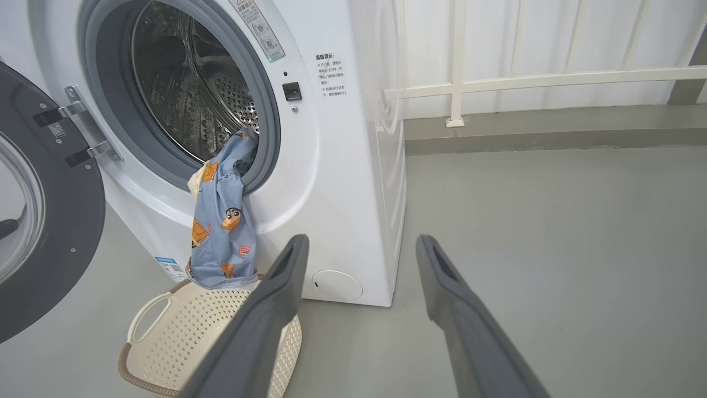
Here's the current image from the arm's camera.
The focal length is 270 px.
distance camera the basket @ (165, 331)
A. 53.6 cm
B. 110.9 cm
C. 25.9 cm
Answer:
A.
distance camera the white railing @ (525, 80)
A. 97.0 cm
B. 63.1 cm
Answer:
A.
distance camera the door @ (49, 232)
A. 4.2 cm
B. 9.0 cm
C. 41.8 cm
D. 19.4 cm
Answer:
C.
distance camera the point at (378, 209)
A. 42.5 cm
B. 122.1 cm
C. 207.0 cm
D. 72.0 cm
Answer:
A.
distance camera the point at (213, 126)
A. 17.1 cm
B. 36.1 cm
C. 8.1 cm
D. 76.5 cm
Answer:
D.
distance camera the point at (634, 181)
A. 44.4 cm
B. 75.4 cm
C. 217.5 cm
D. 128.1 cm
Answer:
B.
